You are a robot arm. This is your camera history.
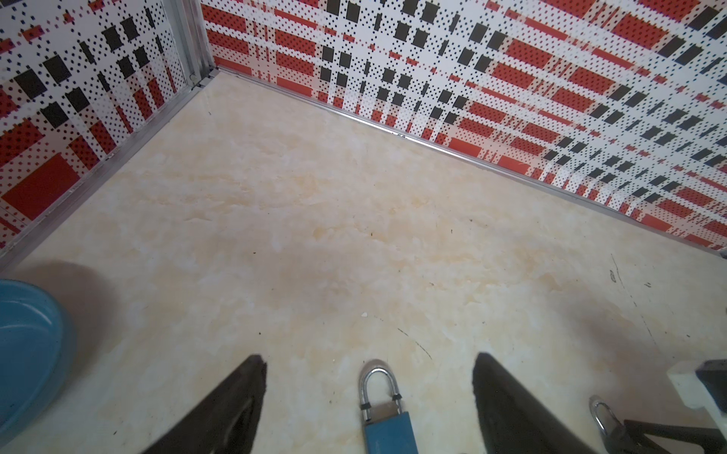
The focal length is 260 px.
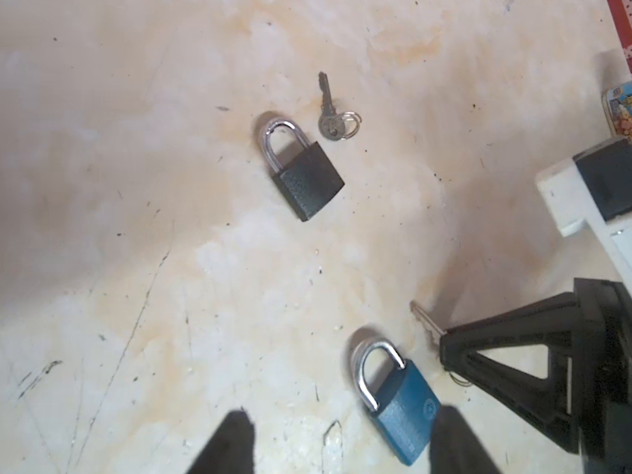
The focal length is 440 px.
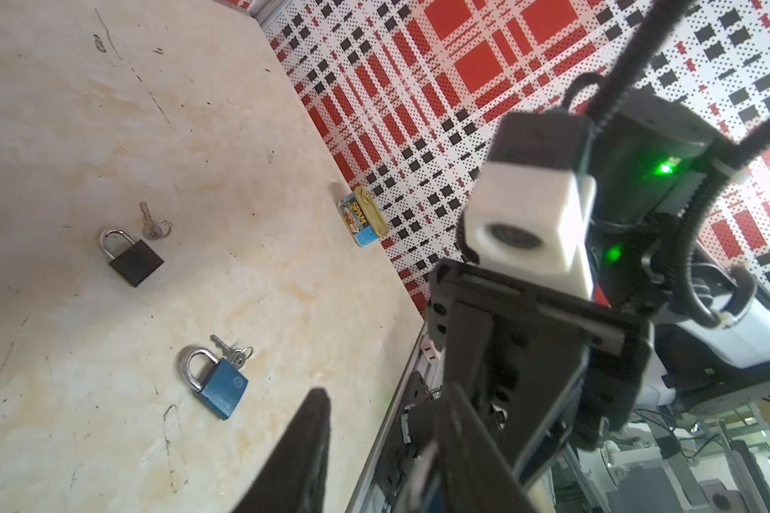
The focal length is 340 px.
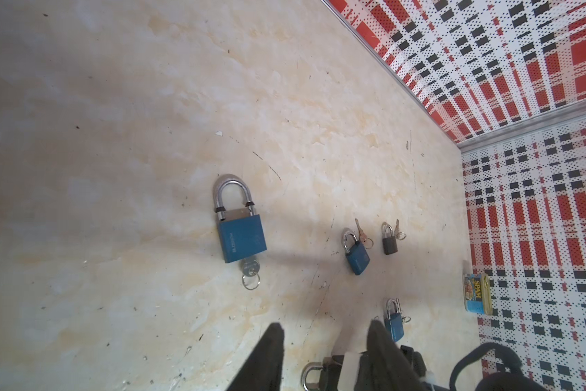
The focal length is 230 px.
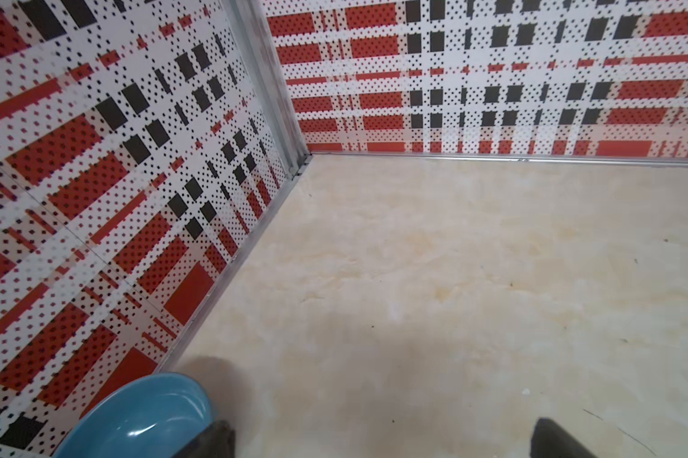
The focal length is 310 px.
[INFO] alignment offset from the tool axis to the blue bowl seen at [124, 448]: left: 19.9 centimetres; down: 13.9 centimetres
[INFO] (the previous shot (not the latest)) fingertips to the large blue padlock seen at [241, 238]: 17.0 centimetres
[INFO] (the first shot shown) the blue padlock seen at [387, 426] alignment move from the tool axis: right: 1.8 centimetres; down: 16.5 centimetres
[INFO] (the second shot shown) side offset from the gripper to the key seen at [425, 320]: right: 5.4 centimetres
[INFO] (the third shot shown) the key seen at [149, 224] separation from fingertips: 33.6 centimetres
